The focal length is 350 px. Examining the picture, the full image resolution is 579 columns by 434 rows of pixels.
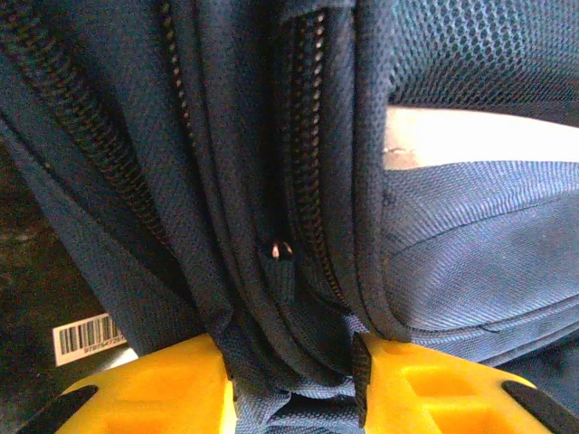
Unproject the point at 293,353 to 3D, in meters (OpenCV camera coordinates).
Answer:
(0.000, 0.030, 0.079)

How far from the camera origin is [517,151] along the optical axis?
0.077 meters

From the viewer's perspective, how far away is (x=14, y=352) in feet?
0.238

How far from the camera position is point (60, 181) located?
6.2cm

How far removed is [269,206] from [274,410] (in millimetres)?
53

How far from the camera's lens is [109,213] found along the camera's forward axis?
0.067m

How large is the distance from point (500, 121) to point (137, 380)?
0.088 metres

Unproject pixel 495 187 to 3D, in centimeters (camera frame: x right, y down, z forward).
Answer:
(4.6, -0.7, 8.0)

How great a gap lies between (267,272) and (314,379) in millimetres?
34

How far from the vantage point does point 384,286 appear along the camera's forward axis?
2.92 inches

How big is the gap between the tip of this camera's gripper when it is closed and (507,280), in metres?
0.060

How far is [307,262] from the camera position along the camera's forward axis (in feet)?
0.238

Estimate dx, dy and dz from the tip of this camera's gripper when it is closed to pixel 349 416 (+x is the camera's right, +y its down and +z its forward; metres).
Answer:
(0.015, 0.023, 0.007)

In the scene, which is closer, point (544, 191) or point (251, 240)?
point (251, 240)

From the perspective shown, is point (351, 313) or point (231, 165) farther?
point (351, 313)

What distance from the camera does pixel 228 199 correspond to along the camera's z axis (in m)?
0.063

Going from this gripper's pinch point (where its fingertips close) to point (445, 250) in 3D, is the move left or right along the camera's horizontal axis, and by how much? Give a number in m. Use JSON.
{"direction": "right", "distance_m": 0.033}

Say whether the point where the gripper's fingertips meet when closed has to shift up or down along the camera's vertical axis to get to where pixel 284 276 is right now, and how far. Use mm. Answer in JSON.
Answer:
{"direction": "up", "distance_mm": 23}

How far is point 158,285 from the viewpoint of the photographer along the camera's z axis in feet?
0.245

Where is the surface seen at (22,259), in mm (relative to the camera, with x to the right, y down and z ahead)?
(-53, 8, 68)

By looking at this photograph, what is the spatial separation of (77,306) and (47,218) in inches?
0.96

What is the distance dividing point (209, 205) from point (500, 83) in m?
0.058

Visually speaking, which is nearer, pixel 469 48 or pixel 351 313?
pixel 469 48

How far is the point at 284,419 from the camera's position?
9.5 cm

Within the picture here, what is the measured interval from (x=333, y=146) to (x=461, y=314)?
0.061m
